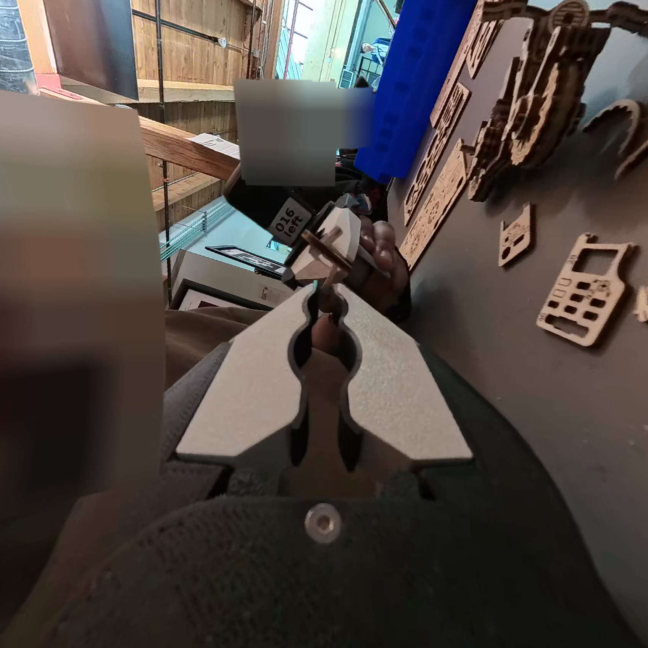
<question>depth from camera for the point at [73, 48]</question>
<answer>around 186.6cm</answer>
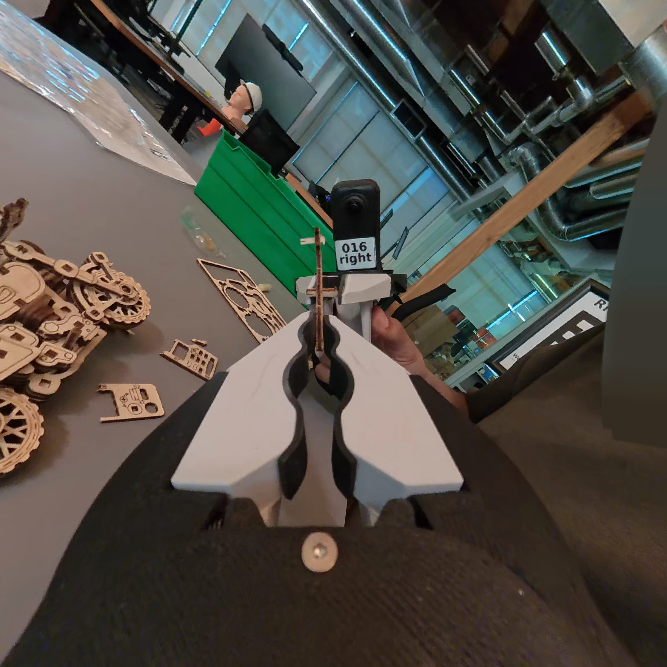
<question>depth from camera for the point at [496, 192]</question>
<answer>around 404.6cm</answer>
